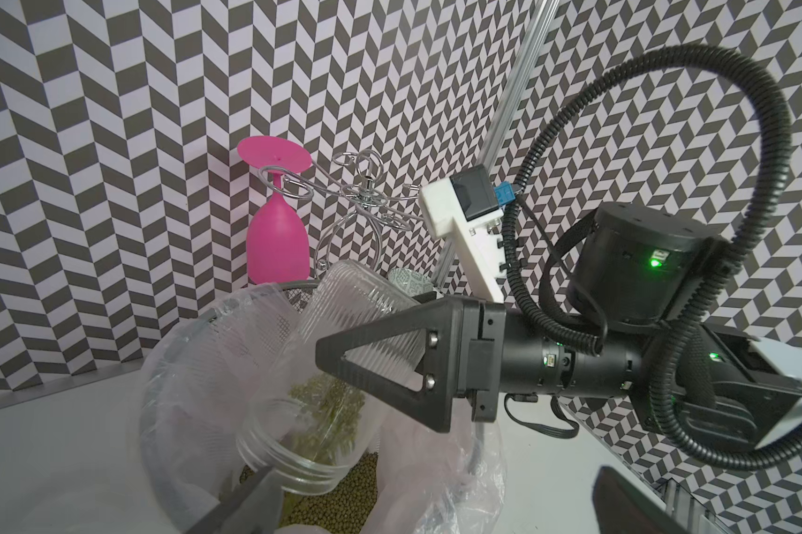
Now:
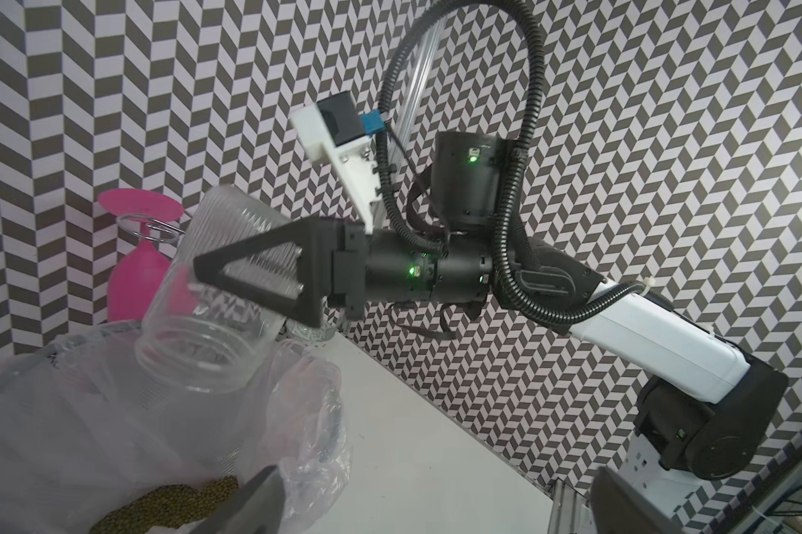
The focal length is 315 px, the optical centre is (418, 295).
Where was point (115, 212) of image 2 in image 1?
[249, 162]
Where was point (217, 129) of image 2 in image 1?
[339, 63]
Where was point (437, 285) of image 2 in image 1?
moved
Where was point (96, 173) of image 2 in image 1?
[231, 118]
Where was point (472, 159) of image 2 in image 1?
moved
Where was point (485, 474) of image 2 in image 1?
[588, 460]
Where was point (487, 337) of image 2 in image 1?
hidden
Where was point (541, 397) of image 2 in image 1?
hidden
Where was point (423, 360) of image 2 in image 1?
hidden
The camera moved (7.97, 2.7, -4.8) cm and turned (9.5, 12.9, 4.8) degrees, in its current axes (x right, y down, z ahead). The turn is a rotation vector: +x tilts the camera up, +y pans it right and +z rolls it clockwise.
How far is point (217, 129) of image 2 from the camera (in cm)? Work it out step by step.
Match in image 1: (339, 63)
Lens distortion: small, but non-square pixels can throw off triangulation
Depth ≈ 47.1 cm
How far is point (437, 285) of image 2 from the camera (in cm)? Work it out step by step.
Match in image 1: it moved, so can't triangulate
Depth ≈ 25.1 cm
